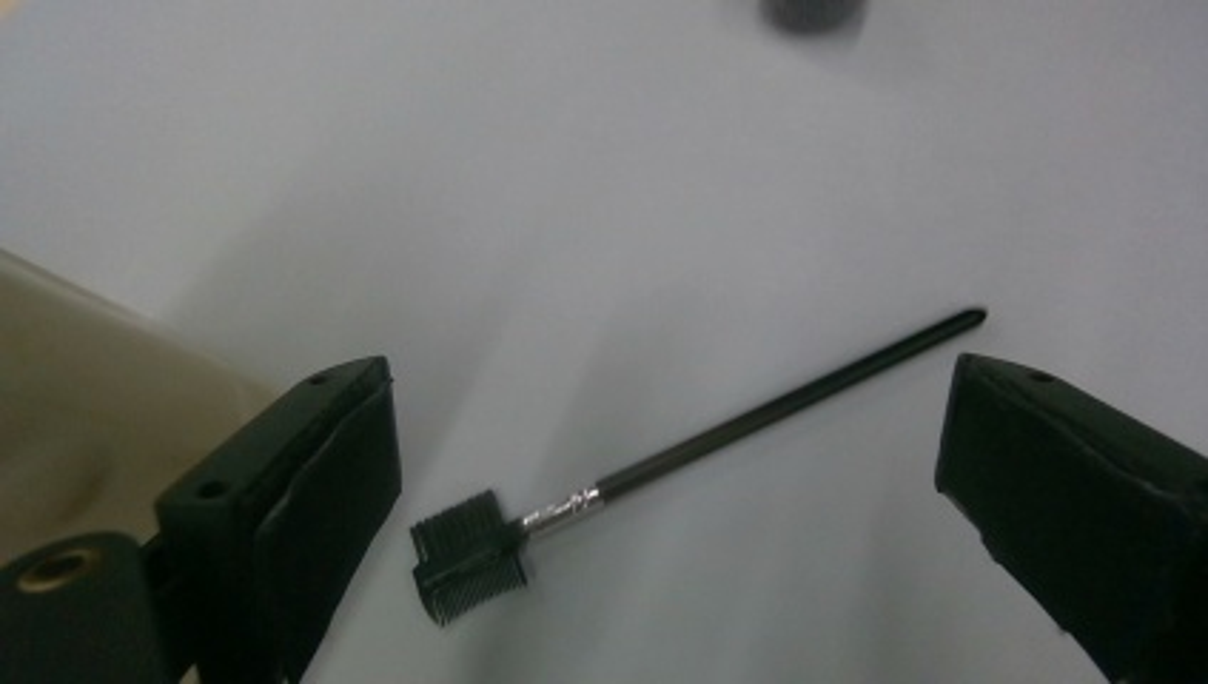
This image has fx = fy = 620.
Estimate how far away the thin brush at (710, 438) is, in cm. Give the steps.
True span ≈ 16.4 cm
Edges: (418, 579), (980, 309)
Span in pixels = √((980 − 418)² + (579 − 309)²) = 623 px
Distance from the camera = focal length × true span ÷ span in pixels = 620 × 16.4 ÷ 623 = 16.3 cm
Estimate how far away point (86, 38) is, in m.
0.212
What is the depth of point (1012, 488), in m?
0.079
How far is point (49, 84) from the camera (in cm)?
20.6
